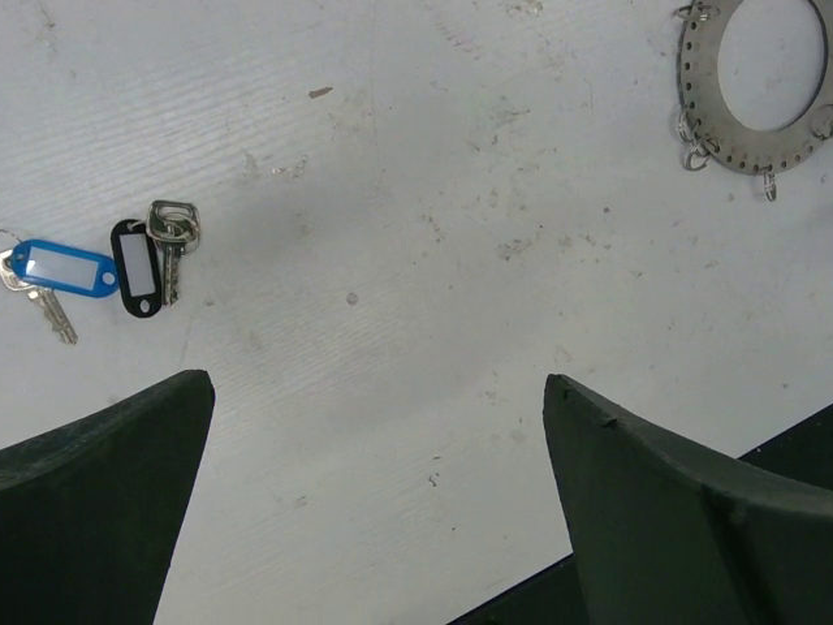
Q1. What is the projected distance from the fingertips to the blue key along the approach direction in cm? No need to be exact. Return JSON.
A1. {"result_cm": 11}

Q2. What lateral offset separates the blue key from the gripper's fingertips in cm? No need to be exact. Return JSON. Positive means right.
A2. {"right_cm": -16}

